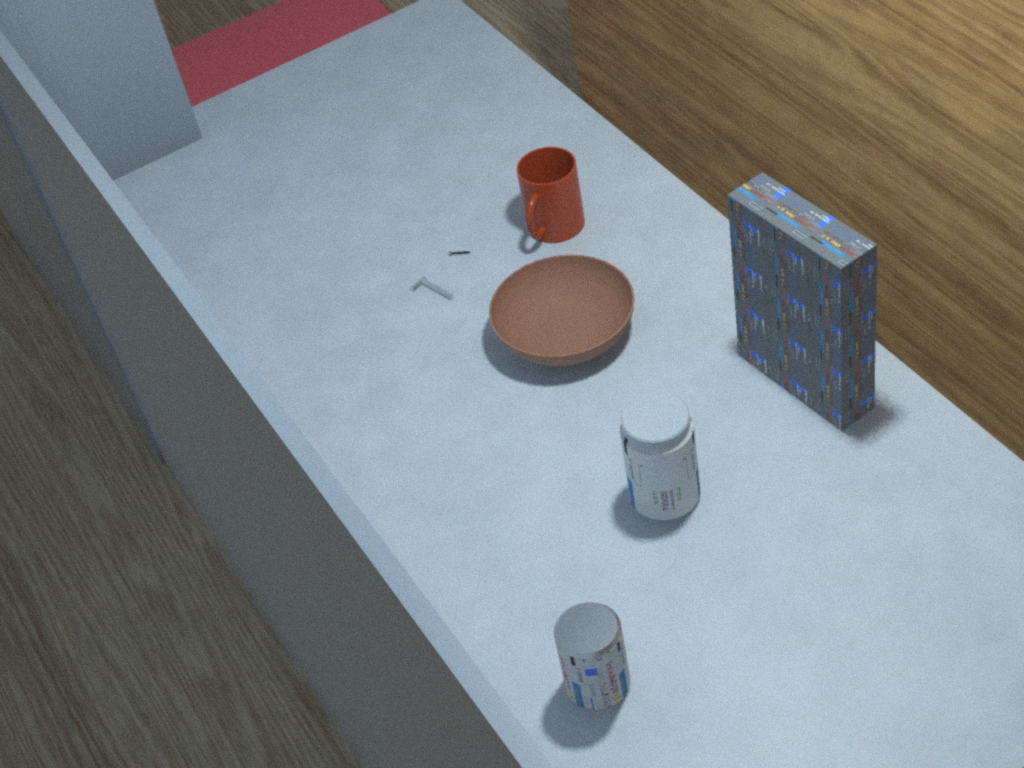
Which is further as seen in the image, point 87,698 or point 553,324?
point 87,698

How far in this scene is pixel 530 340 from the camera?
7.295 ft

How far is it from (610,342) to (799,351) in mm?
258

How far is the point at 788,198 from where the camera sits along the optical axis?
193.3 cm

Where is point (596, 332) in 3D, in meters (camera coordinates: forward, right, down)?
(2.217, 0.115, -0.070)

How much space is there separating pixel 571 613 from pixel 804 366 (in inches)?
18.78

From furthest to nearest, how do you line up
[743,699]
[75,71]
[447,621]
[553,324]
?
[75,71]
[553,324]
[447,621]
[743,699]

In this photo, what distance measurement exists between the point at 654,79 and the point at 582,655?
1.438m

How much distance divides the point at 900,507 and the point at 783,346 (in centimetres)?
25.1

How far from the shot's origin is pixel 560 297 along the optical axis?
2266 millimetres

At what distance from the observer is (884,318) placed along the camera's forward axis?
8.499ft

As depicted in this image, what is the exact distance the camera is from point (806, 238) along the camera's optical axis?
1.880 metres

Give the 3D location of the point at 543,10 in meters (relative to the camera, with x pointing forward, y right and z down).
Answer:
(3.900, 0.076, -0.897)

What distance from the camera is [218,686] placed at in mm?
2678

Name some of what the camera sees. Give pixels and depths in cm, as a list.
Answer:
- hex key (432, 286): 232.8 cm
- bowl (562, 309): 225.8 cm

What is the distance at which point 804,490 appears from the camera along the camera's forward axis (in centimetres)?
198.1

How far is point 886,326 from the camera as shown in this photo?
2.597 m

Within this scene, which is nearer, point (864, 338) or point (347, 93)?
point (864, 338)
